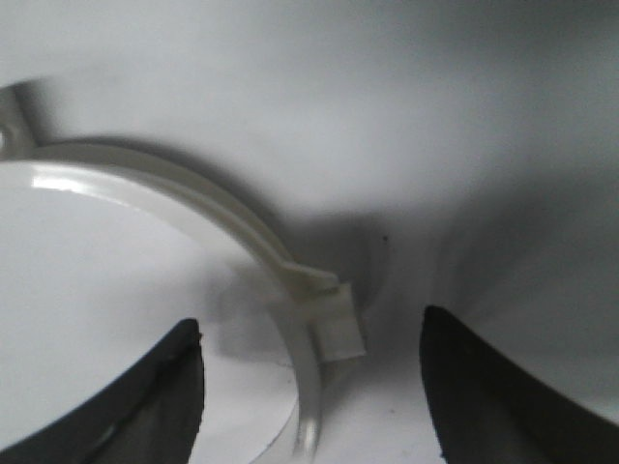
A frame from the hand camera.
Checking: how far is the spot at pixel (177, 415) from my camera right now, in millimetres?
93 mm, roughly.

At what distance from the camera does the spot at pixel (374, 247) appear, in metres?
0.128 m or so.

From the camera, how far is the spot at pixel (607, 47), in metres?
Depth: 0.110 m.

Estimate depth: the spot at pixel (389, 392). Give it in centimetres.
The spot at pixel (389, 392) sits about 14.2 cm away.

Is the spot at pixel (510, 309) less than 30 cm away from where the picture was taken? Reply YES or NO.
YES

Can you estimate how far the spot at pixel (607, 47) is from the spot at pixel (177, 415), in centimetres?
I'd say 12.3 cm.

